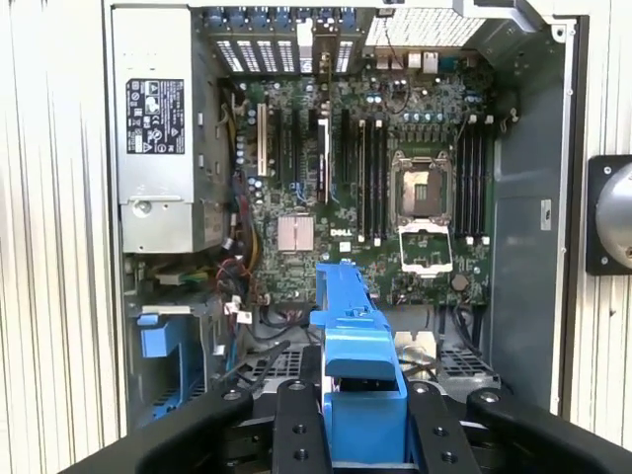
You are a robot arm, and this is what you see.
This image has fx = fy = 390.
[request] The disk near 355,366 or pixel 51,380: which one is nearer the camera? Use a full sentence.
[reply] Between the disk near 355,366 and pixel 51,380, the one that comes first in depth is the disk near 355,366.
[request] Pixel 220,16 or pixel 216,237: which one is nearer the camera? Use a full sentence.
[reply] Between pixel 220,16 and pixel 216,237, the one that comes first in depth is pixel 220,16.
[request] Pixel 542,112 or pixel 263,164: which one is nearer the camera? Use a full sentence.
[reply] Between pixel 542,112 and pixel 263,164, the one that comes first in depth is pixel 542,112.
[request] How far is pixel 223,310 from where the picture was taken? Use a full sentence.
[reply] In camera coordinates, pixel 223,310 has a depth of 446 mm.
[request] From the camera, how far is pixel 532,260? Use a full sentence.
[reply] The depth of pixel 532,260 is 402 mm.
